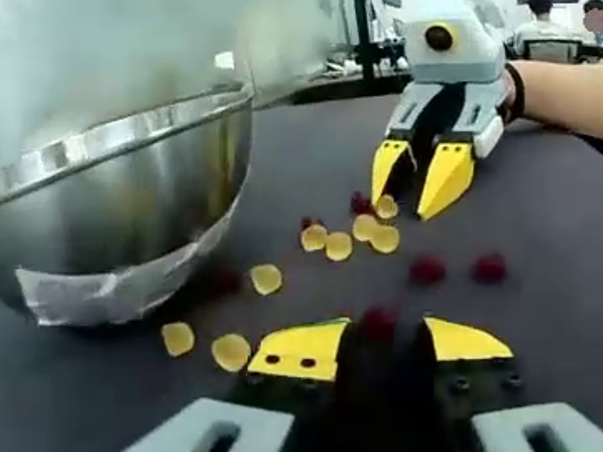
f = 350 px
how much farther is pixel column 324, row 276 compared to pixel column 512, row 341
Use mm. roughly 70 mm
Can you tell me which is farther away, pixel column 364, row 137 or pixel column 520, row 198? pixel column 364, row 137
Let me know the depth of pixel column 454, row 168. Use mm. roughly 208 mm
I'm checking: pixel column 344, row 273 further than 80 mm from the camera? yes
Checking: how far is pixel column 583, row 105 from my camera right now in mm? roughly 252 mm
